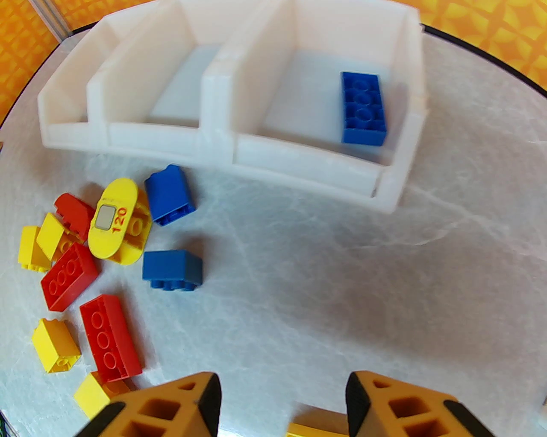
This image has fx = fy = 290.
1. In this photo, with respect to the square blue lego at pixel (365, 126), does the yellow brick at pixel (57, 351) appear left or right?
left
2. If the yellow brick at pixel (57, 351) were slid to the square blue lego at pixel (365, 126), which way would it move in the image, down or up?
up
